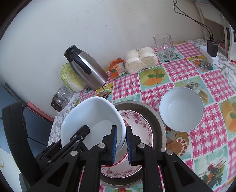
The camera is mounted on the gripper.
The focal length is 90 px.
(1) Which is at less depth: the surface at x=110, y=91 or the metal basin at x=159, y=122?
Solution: the metal basin at x=159, y=122
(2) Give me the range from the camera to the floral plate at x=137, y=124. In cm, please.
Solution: 22.9 cm
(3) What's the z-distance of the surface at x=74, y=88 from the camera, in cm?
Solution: 53.1 cm
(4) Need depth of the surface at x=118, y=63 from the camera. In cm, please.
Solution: 45.5 cm
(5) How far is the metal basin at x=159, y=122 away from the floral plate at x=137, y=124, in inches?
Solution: 2.6 in
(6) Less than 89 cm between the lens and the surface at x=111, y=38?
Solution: yes
